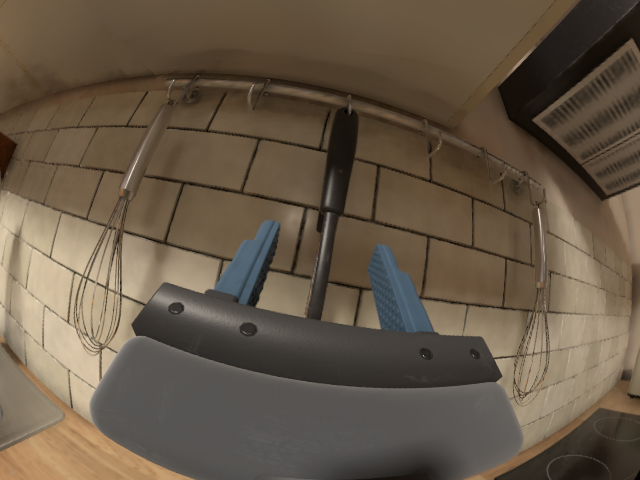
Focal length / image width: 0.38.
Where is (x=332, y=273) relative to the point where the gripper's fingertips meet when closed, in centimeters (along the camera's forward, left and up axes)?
(9.7, -0.9, -3.1)

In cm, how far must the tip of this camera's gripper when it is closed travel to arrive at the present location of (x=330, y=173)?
5.9

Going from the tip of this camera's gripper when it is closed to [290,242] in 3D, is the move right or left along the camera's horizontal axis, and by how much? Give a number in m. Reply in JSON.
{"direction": "left", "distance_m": 0.035}

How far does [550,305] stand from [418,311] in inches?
16.90

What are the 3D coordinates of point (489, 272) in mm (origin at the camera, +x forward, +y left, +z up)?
(276, -235, -45)

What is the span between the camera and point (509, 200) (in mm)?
307

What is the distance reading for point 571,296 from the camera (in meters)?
0.298

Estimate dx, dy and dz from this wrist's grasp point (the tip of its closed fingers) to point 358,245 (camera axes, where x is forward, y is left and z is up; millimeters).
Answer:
(106, -38, -2)

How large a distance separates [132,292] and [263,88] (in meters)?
0.280

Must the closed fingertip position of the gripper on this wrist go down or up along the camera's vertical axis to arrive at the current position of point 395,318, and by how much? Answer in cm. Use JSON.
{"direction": "down", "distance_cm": 3.0}

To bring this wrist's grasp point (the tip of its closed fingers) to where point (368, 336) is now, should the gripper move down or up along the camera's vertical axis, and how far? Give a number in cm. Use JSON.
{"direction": "down", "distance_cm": 2.3}

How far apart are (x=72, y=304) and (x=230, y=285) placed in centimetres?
32.9

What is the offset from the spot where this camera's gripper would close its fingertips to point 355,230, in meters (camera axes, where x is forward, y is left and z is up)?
(0.109, -0.035, 0.014)

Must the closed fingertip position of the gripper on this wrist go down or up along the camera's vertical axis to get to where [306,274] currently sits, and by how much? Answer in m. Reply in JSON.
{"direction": "down", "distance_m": 0.031}

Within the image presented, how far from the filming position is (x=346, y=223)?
262 mm

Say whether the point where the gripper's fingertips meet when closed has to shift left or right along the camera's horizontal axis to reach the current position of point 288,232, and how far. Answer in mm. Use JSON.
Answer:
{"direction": "left", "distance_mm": 37}

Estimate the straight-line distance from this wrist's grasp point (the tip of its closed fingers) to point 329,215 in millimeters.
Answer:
25

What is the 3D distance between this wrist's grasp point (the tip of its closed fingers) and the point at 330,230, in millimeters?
14

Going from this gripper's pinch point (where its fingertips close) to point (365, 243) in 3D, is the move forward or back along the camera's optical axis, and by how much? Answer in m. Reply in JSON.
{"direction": "forward", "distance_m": 0.108}

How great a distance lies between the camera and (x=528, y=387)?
24.9 cm
